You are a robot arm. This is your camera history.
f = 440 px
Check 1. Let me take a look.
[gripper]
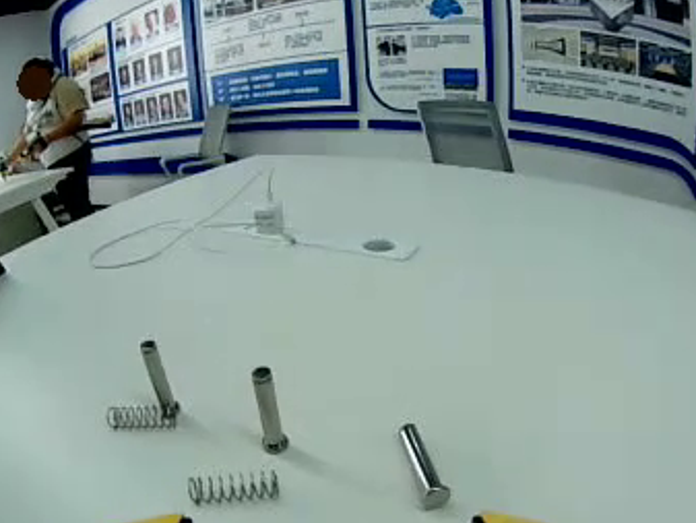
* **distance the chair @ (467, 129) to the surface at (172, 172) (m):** 2.36
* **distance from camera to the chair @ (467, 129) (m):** 1.53
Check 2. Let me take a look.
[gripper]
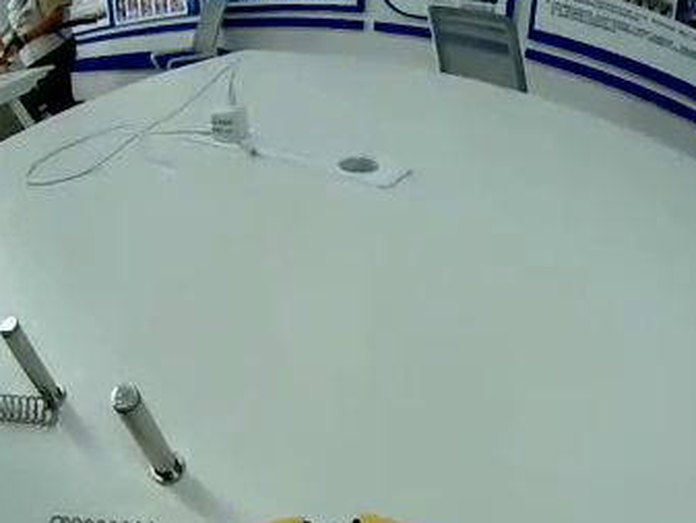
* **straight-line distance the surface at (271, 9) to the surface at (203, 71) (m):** 1.75
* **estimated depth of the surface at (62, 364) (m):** 0.21
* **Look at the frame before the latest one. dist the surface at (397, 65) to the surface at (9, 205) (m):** 2.11
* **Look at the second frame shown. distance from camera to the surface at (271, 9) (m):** 2.26
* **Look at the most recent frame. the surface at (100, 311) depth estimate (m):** 0.25
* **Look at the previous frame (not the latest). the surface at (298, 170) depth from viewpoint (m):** 1.06
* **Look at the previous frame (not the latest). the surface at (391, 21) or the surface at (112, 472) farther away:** surface at (391, 21)
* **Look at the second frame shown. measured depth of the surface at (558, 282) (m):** 0.30
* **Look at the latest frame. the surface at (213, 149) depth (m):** 0.48
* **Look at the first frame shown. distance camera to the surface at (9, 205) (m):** 1.67
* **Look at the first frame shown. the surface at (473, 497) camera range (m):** 0.21
